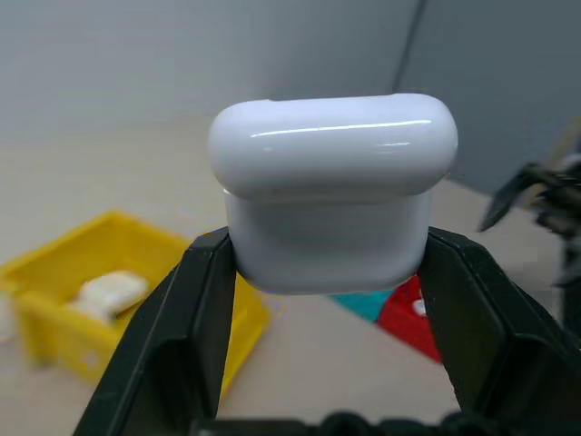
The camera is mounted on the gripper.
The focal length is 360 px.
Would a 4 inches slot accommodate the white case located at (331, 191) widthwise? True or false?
true
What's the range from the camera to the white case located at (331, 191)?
~0.072 meters
